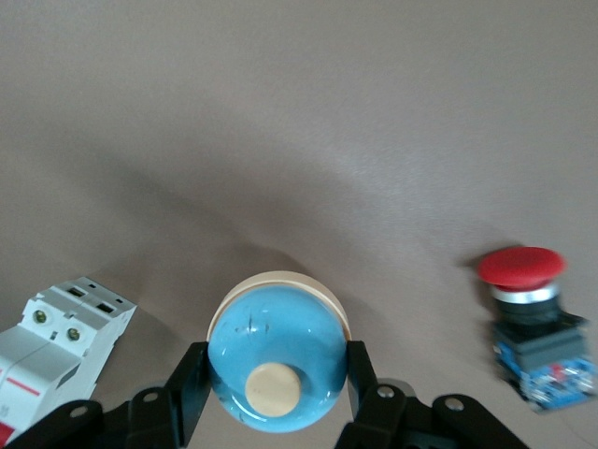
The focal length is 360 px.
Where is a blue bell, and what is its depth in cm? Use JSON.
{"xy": [276, 359], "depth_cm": 13.0}
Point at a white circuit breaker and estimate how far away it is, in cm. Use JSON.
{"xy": [56, 341], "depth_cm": 16.8}
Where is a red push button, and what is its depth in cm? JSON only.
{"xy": [532, 313], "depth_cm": 17.3}
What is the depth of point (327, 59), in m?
0.189
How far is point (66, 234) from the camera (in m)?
0.204
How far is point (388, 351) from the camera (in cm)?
20.6
